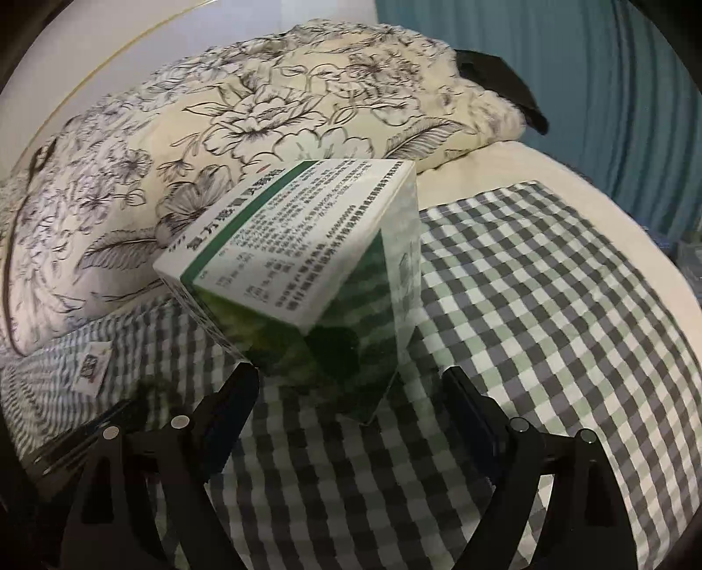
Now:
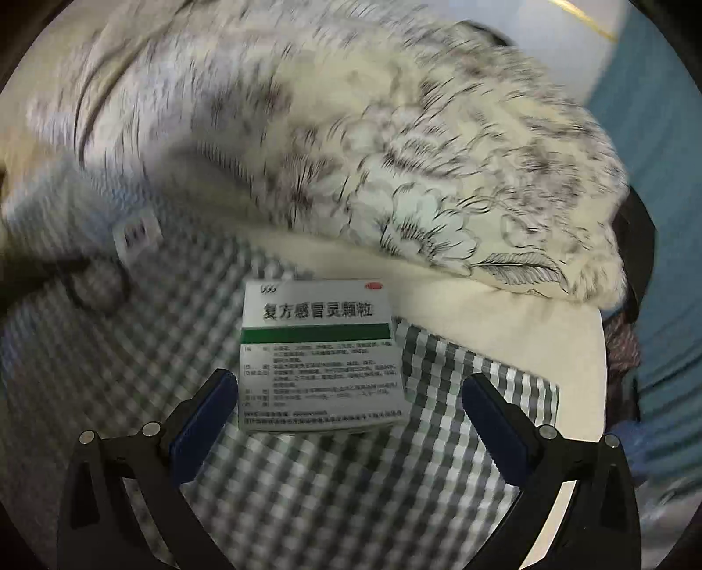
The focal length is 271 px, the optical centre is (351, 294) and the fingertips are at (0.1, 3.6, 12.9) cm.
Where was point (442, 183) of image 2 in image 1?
[305, 121]
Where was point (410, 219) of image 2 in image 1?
[301, 158]
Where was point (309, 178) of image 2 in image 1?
[198, 193]
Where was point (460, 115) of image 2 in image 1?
[284, 76]
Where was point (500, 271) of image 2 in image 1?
[407, 150]
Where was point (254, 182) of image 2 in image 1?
[156, 233]
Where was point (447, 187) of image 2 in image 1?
[311, 122]
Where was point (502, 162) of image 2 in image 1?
[340, 82]
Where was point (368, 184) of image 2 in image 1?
[248, 160]
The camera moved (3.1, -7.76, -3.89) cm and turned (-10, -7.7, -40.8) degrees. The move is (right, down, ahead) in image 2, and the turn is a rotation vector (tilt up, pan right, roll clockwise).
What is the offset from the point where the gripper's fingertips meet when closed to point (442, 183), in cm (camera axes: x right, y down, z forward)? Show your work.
In image 1: (305, 121)
Lens distortion: too large to triangulate
Estimated depth ~ 22.2 cm
Right of the camera ~ 8.4 cm
Down from the camera ~ -10.1 cm
Offset = (right, down, depth) - fingertips = (8.4, -10.1, 22.2) - (0.1, 3.6, 12.9) = (8.3, -13.7, 9.3) cm
Between the fingers? no
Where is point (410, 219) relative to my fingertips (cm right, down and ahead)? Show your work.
In image 1: (301, 158)
Lens distortion: too large to triangulate
Estimated depth ~ 23.4 cm
Right of the camera ~ 5.4 cm
Down from the camera ~ -6.8 cm
Offset = (right, down, depth) - fingertips = (5.4, -6.8, 23.4) - (0.1, 3.6, 12.9) = (5.3, -10.4, 10.5) cm
Between the fingers? no
